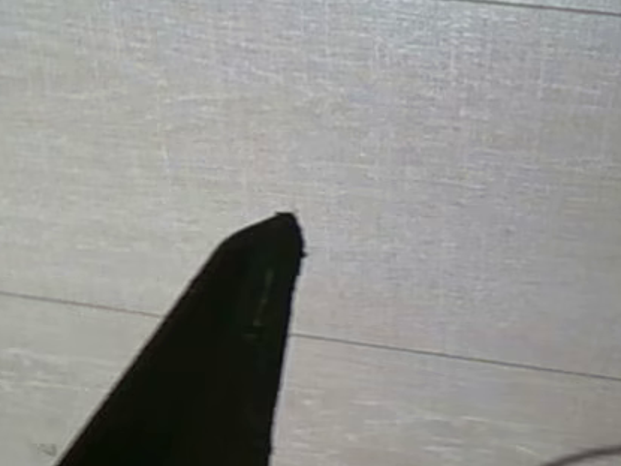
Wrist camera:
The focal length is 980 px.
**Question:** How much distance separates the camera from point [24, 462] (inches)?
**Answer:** 27.0

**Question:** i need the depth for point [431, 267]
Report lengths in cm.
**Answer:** 51.2

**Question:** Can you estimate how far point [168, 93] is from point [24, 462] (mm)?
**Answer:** 313

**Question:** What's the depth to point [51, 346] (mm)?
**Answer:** 622

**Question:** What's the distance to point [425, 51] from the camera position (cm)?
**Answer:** 45.4

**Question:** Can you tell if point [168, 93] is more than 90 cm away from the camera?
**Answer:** no

